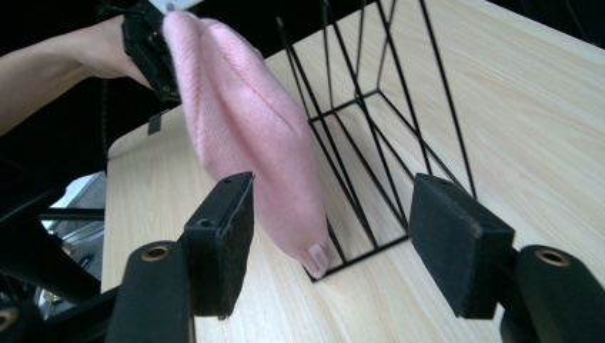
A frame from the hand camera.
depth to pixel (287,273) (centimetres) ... 28.7
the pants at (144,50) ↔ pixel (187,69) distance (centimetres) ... Not visible
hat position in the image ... (250,135)
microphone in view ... No
